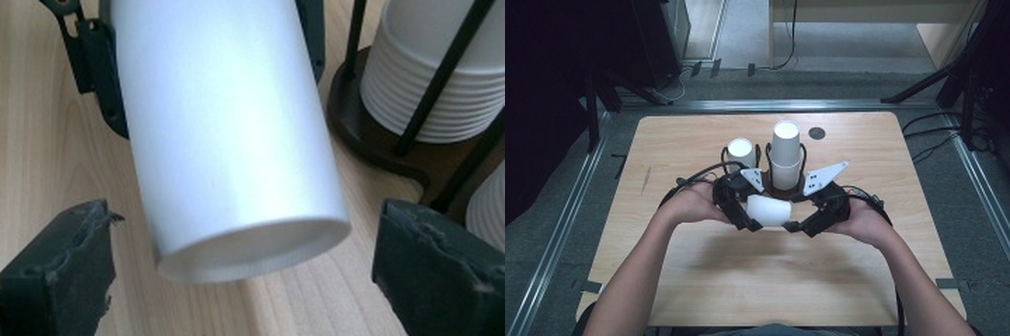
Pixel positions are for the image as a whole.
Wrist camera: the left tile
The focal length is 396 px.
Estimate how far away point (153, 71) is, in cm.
11.0
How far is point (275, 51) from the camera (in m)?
0.109
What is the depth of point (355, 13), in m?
0.213
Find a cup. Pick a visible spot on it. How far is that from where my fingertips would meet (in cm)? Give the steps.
Where the fingertips would meet: at (243, 226), depth ≈ 11.2 cm
Cup: at (236, 149), depth ≈ 9.9 cm
Forward = object depth - fingertip depth = 9.9 - 11.2 = -1.3 cm
Right of the fingertips ≈ -0.2 cm
Down from the fingertips ≈ -2.0 cm
Straight-line distance = √(forward² + right² + down²) = √((-1.3)² + (-0.2)² + (-2.0)²) = 2.4 cm
